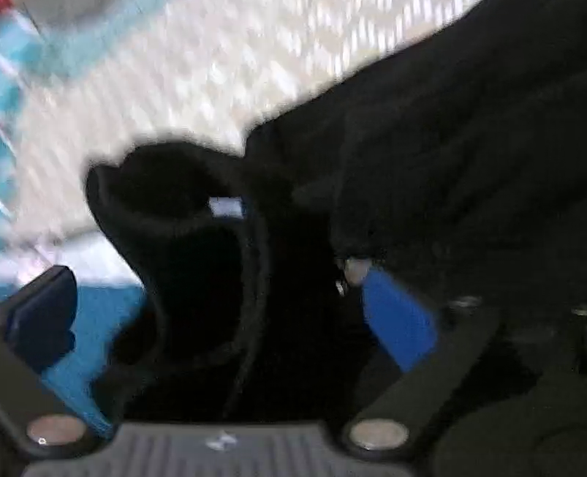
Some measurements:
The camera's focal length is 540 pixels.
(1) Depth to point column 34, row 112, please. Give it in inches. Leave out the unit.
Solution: 31.5
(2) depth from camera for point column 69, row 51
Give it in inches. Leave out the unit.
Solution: 31.5
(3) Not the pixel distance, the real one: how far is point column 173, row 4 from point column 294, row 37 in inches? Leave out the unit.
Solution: 10.4
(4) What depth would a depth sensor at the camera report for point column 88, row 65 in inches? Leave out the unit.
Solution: 29.9
